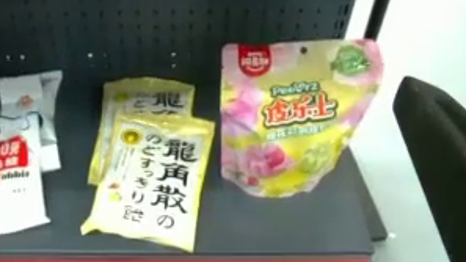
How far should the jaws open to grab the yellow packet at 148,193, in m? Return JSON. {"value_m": 0.115}
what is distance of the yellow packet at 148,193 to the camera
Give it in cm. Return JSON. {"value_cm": 62.2}
